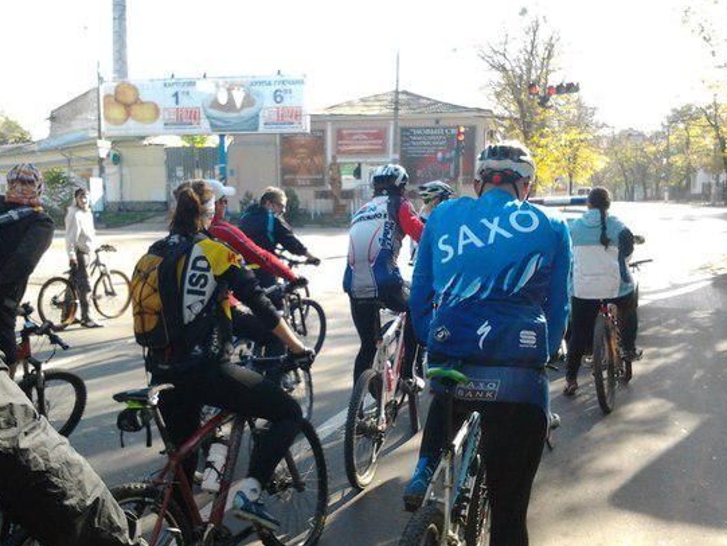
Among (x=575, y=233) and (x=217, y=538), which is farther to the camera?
(x=575, y=233)

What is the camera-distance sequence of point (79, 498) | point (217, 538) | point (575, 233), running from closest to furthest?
point (79, 498), point (217, 538), point (575, 233)

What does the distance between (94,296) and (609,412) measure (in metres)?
7.87

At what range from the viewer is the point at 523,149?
3.05m

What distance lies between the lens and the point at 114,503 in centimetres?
224

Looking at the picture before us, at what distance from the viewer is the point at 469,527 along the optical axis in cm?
319

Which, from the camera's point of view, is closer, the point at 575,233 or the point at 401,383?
the point at 401,383

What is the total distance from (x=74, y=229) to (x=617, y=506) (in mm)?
8692

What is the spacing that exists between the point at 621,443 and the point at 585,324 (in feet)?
4.41

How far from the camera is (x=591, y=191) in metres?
6.73

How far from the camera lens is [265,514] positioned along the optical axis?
132 inches

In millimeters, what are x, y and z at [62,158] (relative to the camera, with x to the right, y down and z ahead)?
(-19101, -7293, 50610)

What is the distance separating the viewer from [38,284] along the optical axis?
15.2 meters

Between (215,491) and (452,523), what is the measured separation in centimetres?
110

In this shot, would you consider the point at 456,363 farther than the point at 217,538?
No

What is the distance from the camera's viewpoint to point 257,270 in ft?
25.0

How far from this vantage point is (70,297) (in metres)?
10.9

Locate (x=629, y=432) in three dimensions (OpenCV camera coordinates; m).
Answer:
(1.97, 1.18, 5.84)

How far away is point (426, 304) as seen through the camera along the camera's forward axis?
318 centimetres

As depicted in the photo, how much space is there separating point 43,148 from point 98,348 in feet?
153

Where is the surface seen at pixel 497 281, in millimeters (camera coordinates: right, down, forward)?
(466, 30, 2737)

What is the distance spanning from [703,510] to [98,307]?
9228mm

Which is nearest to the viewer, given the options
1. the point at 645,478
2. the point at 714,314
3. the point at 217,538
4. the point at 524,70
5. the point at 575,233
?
the point at 217,538
